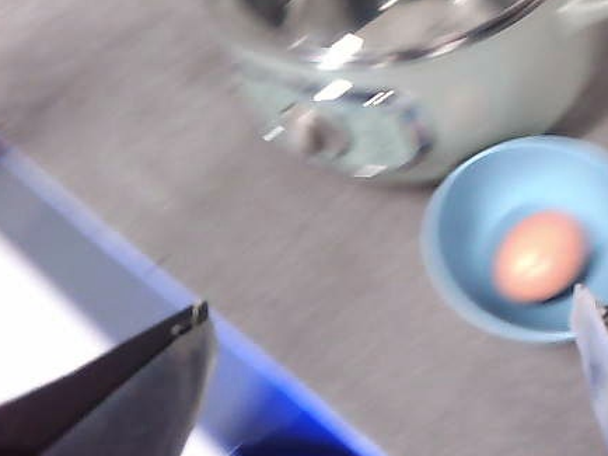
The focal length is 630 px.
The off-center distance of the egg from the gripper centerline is eight centimetres right.
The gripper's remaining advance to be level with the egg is twenty centimetres.
